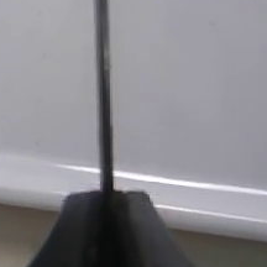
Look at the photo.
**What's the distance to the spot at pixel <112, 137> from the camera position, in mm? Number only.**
224

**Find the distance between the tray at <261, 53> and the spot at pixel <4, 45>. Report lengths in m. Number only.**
0.100

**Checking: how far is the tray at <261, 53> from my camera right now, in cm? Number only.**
22.6

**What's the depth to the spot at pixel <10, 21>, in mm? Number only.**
241

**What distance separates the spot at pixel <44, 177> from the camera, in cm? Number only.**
21.9

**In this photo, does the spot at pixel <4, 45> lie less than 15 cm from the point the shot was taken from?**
No.

